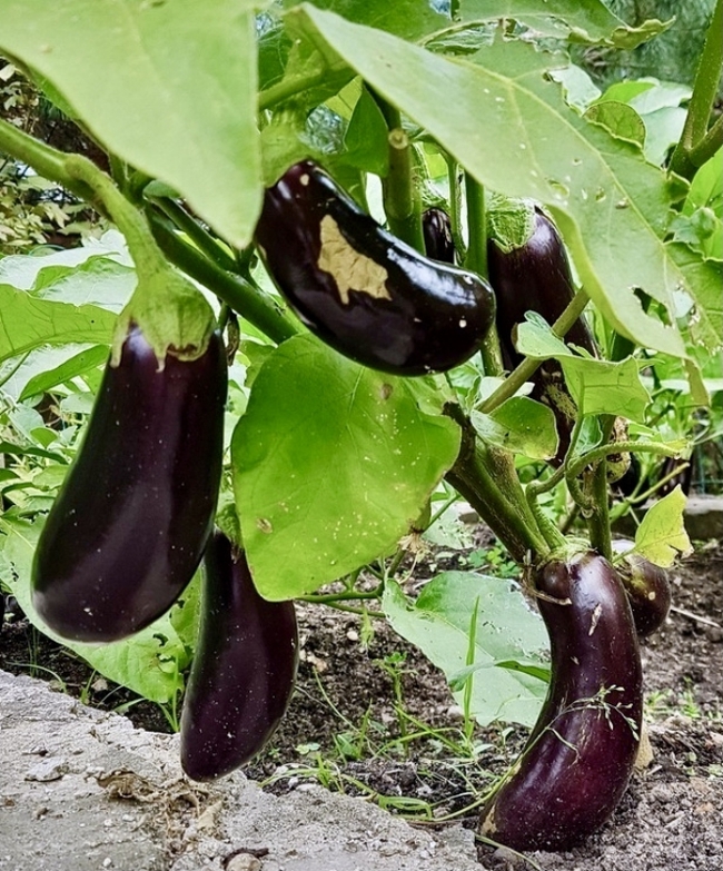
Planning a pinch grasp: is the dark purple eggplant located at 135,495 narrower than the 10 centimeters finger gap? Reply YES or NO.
YES
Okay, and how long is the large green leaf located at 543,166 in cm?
23.7 centimeters
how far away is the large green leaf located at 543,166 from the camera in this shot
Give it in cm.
63.3 centimeters
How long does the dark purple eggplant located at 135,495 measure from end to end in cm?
17.1 centimeters
